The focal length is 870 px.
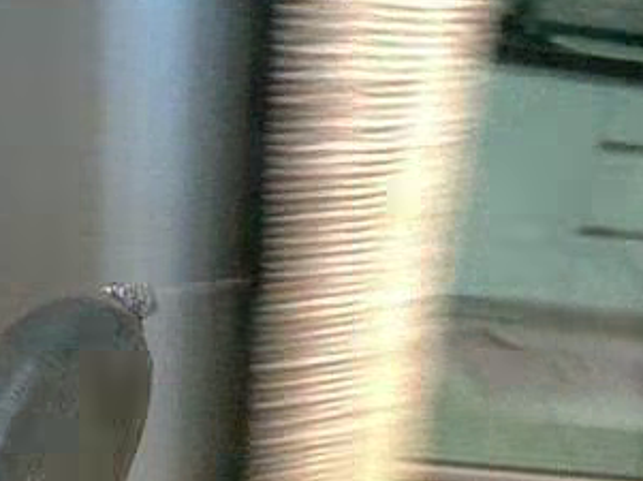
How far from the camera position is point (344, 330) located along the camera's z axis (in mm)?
123

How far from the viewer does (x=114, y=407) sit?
0.284 ft

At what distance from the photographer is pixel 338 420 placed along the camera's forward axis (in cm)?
12.8

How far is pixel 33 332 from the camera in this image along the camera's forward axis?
0.079 metres

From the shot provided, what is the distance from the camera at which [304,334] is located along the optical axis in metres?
0.124
